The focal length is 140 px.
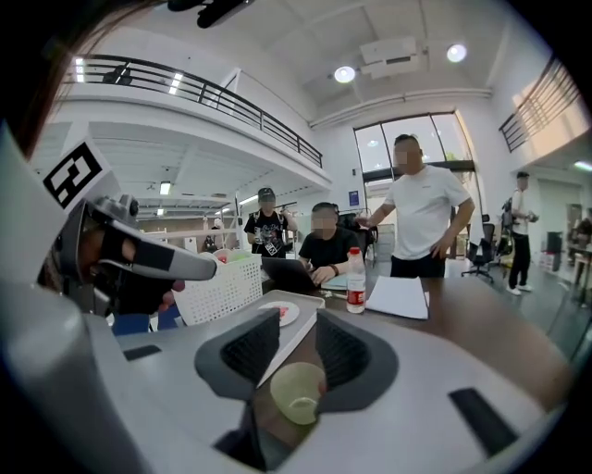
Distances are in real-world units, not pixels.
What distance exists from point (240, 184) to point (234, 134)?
7.207ft

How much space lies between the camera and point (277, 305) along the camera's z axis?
0.481 m

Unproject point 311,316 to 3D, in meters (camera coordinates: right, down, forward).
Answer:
(0.044, 0.249, 0.418)

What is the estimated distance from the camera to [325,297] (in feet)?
1.849

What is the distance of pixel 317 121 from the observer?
3669 mm

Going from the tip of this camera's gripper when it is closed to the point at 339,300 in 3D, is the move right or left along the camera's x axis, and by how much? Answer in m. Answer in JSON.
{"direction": "right", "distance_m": 0.178}

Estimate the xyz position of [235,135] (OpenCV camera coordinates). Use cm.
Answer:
(-91.9, -153.5, 167.6)

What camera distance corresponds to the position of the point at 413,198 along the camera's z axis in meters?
0.658

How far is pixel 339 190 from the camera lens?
3985 millimetres

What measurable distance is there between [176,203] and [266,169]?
2.139 meters

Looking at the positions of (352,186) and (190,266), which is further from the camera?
(352,186)

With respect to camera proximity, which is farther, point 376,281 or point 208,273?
point 376,281

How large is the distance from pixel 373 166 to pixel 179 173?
4.840 meters

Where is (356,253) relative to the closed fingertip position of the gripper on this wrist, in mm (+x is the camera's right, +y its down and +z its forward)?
(195, -9, 319)

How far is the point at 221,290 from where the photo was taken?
1.359 ft

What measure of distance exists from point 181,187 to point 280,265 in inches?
155.58

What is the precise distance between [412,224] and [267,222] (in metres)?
1.142

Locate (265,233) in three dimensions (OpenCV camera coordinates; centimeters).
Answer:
(-29.5, -5.4, 127.3)

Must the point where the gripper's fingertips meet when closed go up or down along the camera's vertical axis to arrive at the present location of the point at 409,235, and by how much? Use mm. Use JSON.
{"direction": "up", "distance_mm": 78}

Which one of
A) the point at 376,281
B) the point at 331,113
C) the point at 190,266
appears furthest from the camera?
the point at 331,113

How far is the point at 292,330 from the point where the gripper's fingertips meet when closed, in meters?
0.326

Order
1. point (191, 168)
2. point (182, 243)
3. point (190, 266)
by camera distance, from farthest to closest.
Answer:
point (182, 243) > point (191, 168) > point (190, 266)

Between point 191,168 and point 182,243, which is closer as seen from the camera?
point 191,168

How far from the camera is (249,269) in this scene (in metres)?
0.513

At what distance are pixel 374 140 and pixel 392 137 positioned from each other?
0.572 m

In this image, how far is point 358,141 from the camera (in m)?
3.697

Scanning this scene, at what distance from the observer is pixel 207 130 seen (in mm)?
1361
